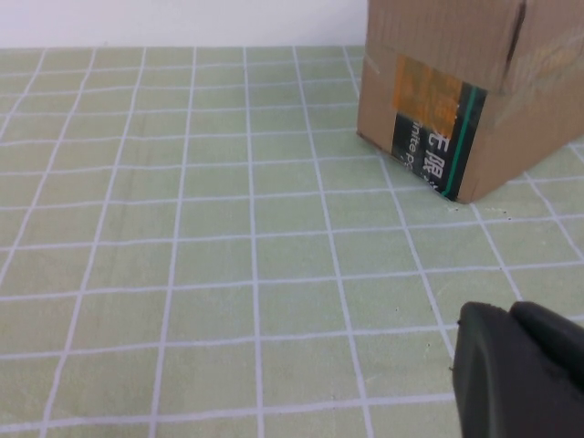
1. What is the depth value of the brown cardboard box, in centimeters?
32.7 centimeters
